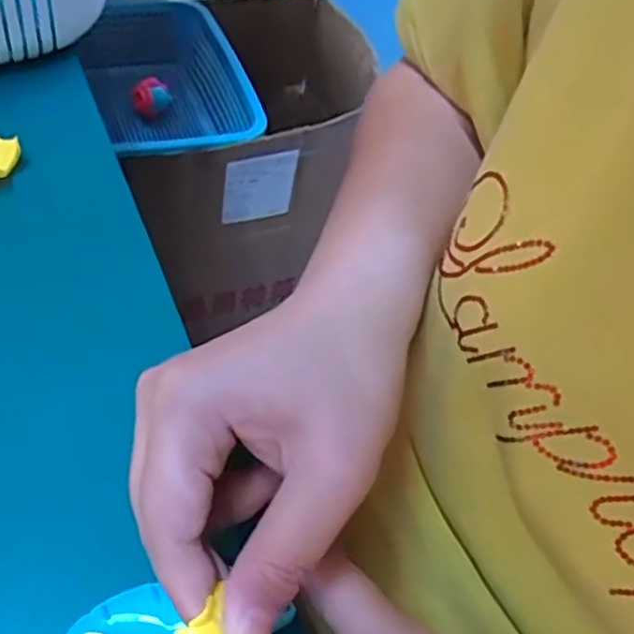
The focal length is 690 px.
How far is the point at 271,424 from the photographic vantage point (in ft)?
0.661

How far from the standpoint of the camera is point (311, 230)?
1.078 m

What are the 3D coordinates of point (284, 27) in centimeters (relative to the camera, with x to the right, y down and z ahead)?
(-6.6, -44.7, 120.2)

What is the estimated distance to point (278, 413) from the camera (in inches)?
7.87

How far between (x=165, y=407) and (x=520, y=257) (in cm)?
11.6

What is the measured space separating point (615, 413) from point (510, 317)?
0.134ft

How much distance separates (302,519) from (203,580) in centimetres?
3.5

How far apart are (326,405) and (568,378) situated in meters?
0.073

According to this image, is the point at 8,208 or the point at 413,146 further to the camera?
the point at 8,208

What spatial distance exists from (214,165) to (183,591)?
0.772 meters

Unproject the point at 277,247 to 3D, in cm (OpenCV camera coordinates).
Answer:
(-6.6, -9.4, 106.0)

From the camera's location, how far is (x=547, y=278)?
0.223m

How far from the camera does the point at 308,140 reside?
0.954 meters

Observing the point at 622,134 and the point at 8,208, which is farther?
the point at 8,208

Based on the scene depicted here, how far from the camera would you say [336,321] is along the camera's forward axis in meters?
0.228

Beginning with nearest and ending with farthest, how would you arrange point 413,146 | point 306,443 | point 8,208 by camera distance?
point 306,443
point 413,146
point 8,208

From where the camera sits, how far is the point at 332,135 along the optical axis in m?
0.975

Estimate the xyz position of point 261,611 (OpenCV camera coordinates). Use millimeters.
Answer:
(-16, 86, 191)

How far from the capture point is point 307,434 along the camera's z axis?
203mm

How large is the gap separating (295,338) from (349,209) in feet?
0.334

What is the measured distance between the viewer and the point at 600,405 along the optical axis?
0.218 m

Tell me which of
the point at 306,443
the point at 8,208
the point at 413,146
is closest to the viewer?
the point at 306,443
